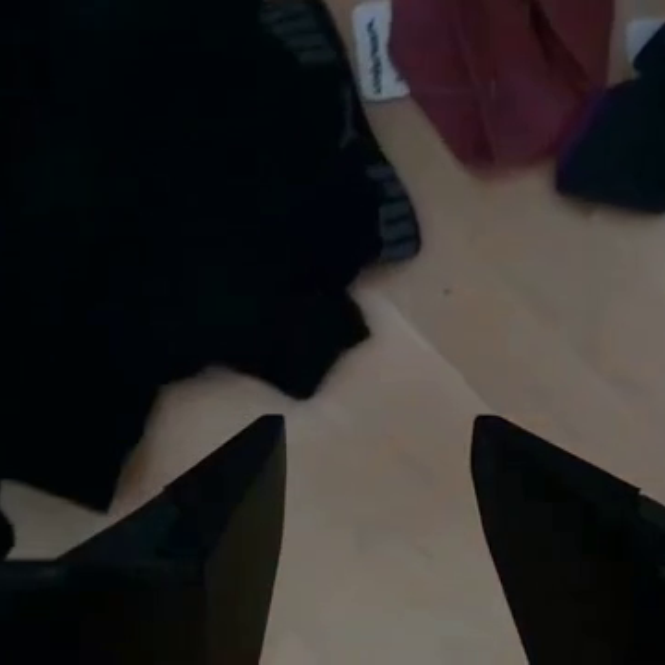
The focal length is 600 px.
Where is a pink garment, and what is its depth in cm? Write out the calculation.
Location: (497, 58)
Edges: (409, 84), (604, 84)
Size in pixels = 604 - 409 = 195 px
True size: about 8.4 cm
Depth = focal length * true size / size in pixels = 600 * 8.4 / 195 = 25.8 cm
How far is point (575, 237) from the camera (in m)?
0.26
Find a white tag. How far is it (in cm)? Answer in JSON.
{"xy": [383, 85], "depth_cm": 28.1}
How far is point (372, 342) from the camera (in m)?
0.27
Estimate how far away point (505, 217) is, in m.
0.27
